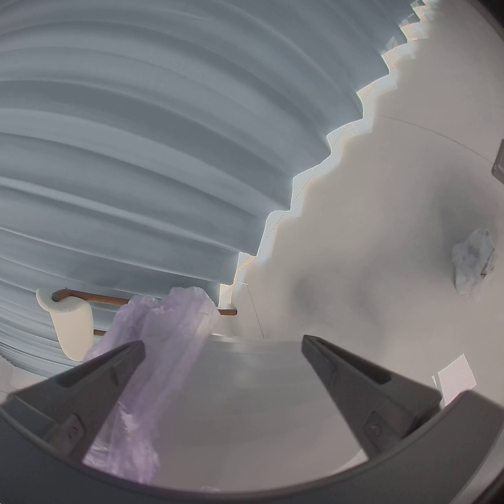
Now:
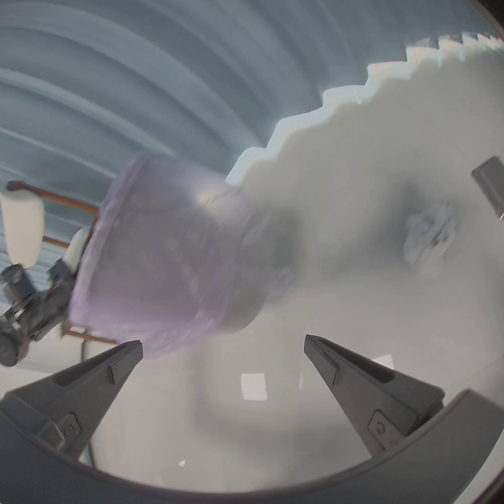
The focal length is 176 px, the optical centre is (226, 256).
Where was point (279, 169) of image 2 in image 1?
[309, 227]
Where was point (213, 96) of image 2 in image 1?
[229, 178]
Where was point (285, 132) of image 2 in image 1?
[303, 187]
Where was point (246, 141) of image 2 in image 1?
[267, 207]
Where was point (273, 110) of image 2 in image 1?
[284, 169]
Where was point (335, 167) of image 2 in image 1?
[365, 213]
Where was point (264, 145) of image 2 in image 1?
[286, 207]
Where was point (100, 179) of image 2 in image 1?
[139, 271]
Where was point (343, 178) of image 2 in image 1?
[376, 224]
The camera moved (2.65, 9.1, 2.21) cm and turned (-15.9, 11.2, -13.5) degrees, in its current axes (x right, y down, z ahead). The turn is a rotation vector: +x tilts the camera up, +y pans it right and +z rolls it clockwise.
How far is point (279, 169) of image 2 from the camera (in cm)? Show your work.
Same point in image 1: (309, 227)
Lens distortion: too large to triangulate
Estimated depth ≈ 52.2 cm
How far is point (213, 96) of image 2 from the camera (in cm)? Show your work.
Same point in image 1: (229, 178)
Lens distortion: too large to triangulate
Estimated depth ≈ 38.1 cm
